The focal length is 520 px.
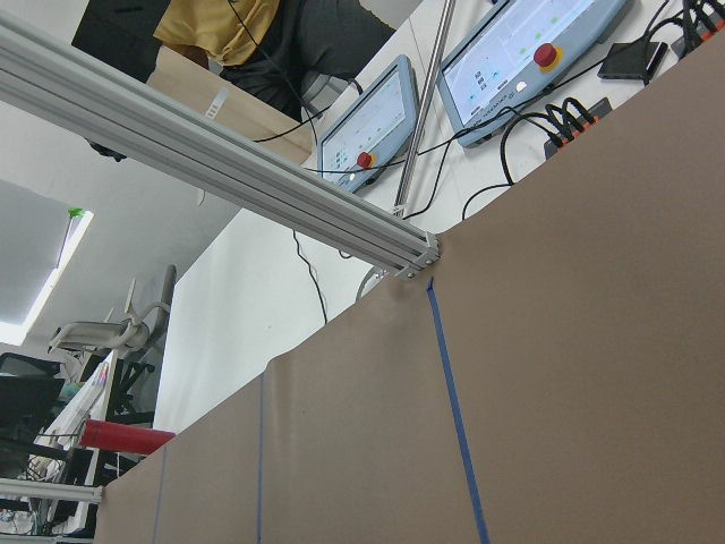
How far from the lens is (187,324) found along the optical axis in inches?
62.49

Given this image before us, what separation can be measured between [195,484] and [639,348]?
0.831 meters

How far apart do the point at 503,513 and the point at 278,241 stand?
920mm

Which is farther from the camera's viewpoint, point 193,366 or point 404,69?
point 193,366

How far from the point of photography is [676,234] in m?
0.431

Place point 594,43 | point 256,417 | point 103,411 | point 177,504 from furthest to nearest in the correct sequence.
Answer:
point 103,411 > point 177,504 > point 256,417 > point 594,43

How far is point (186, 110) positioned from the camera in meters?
0.464

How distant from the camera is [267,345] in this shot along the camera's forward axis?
1147mm

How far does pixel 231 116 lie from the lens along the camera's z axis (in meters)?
1.204

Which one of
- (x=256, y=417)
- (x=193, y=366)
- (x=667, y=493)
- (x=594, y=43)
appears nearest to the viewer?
(x=667, y=493)

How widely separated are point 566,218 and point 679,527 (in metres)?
0.281

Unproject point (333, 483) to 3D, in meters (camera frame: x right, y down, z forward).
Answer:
(-0.039, 0.271, 0.666)

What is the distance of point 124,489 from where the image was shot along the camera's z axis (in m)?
1.248

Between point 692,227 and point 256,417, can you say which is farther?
point 256,417

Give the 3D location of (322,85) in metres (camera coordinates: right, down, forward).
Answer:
(-0.125, -0.554, 1.570)

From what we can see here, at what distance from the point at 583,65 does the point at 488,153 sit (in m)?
0.172

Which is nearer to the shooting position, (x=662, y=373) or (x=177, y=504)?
(x=662, y=373)

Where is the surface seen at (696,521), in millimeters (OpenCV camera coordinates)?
(228, 173, 357)

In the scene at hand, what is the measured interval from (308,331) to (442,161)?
1.385 ft

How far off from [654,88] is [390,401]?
432 mm

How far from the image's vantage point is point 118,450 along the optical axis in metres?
1.290

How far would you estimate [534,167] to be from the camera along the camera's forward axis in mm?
715

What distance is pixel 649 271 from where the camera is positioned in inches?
17.29
